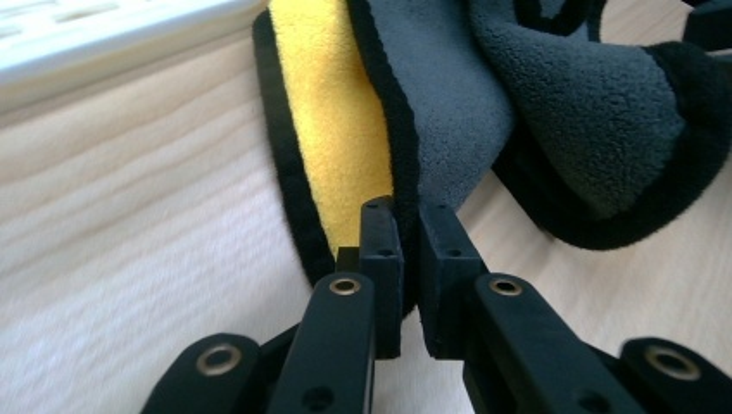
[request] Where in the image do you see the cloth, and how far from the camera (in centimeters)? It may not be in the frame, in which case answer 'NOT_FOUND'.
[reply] 553,104, 10.6 cm
